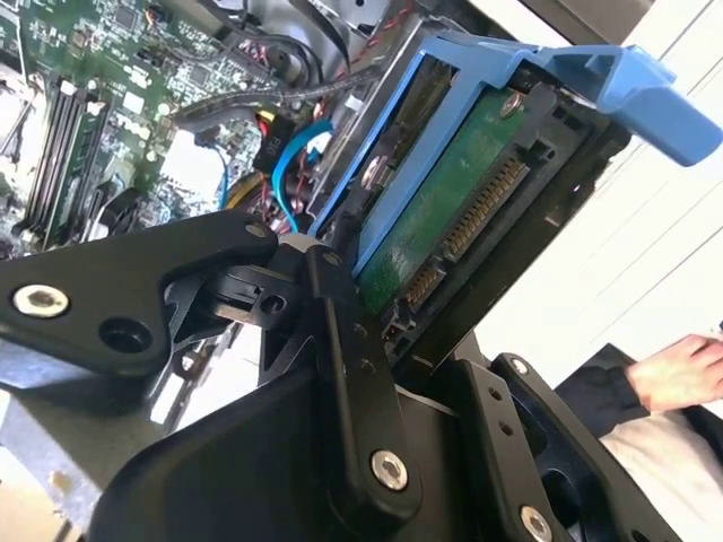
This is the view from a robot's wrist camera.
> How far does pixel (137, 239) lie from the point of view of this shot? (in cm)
About 8.7 cm.
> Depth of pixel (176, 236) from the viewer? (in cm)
About 9.3 cm.
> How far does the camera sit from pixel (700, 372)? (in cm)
About 59.2 cm.
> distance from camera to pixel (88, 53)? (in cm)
About 32.8 cm.
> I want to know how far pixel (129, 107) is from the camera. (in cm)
About 34.6 cm.
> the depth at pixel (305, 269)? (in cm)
About 11.2 cm.
